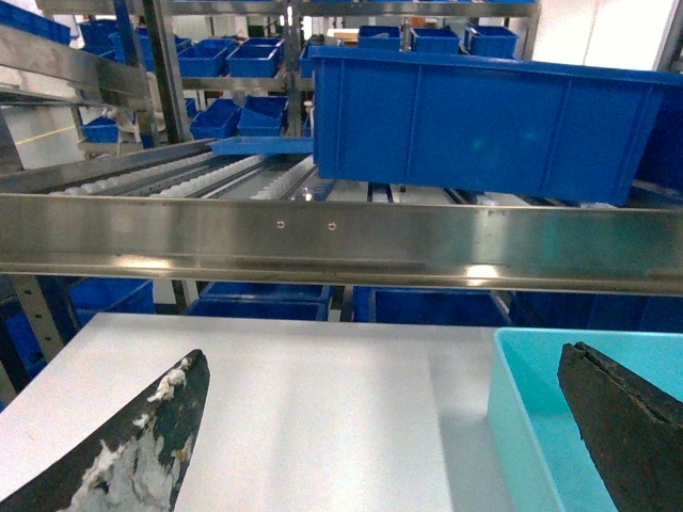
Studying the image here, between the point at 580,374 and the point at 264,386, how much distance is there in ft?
1.388

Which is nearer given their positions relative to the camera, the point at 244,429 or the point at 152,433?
the point at 152,433

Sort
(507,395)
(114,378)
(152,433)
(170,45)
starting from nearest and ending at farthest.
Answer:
(152,433)
(507,395)
(114,378)
(170,45)

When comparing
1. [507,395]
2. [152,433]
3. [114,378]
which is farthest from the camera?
[114,378]

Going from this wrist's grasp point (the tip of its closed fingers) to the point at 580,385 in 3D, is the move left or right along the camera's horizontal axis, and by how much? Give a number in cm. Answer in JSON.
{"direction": "right", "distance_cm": 4.3}

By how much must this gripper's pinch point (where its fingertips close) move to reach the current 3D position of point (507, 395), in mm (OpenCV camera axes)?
(120, 86, 256)

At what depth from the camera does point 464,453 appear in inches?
15.78

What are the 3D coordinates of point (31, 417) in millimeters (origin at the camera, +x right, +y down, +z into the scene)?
(-321, 156, 440)

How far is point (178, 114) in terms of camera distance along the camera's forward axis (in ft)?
3.890

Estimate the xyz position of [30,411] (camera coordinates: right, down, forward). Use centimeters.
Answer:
(-32.7, 15.3, 44.8)

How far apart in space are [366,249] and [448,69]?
26.0 centimetres

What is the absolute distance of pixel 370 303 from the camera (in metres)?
1.127

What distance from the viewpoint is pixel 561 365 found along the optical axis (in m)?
0.109

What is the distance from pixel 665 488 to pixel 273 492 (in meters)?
0.355

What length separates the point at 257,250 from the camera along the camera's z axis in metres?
0.505

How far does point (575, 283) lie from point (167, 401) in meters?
0.509

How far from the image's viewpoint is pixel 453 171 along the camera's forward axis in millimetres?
614

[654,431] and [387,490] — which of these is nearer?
[654,431]

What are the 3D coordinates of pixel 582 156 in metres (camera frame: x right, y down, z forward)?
(0.315, -0.146, 0.590)

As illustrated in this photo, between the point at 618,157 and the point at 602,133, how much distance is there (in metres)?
0.042

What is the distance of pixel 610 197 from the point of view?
611 mm

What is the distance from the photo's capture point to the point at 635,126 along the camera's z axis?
22.36 inches

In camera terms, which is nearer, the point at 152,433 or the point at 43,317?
the point at 152,433

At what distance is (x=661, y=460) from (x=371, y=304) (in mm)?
1051

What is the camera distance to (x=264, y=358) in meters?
0.520

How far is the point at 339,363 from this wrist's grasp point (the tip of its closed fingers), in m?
0.424

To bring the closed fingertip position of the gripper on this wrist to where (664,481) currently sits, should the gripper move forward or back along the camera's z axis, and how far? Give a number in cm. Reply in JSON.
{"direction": "back", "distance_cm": 2.6}
